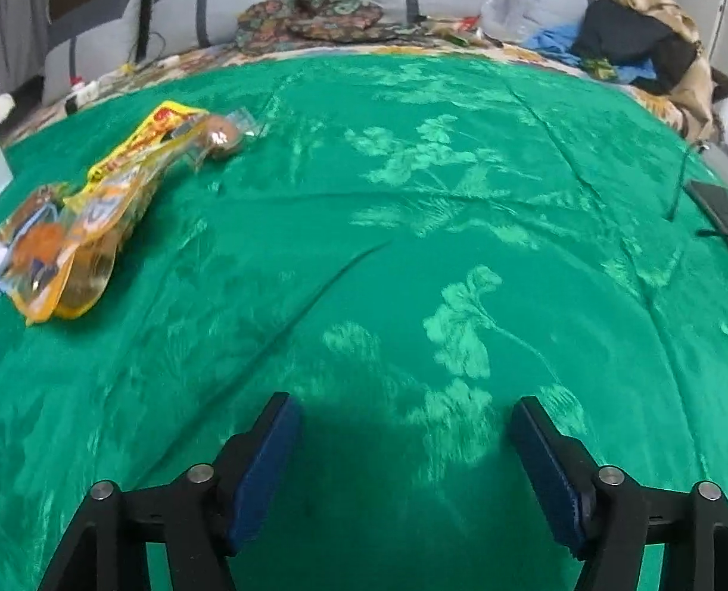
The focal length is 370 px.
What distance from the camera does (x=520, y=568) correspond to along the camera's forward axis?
0.081 metres

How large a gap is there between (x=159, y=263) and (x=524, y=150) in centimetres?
24.6

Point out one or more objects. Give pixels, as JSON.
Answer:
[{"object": "yellow pouch", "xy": [139, 149]}]

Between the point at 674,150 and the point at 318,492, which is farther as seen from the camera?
the point at 674,150

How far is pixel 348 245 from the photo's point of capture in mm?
171

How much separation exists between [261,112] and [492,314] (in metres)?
0.270

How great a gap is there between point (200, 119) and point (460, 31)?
86.4 centimetres

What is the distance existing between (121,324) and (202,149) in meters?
0.138

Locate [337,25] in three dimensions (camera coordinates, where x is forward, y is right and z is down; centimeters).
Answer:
(74.9, -8.7, -68.7)

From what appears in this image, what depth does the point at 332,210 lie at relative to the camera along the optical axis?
7.43 inches

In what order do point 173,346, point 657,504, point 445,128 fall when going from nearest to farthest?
point 657,504 < point 173,346 < point 445,128

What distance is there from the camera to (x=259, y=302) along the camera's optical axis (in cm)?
15.1

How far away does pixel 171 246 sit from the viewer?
0.179 meters

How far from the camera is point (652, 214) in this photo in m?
0.186

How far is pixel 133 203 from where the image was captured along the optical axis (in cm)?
16.8

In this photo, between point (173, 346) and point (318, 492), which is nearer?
point (318, 492)

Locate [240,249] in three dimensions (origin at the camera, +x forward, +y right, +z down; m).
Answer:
(0.173, -0.061, -0.023)

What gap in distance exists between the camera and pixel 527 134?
0.250 metres
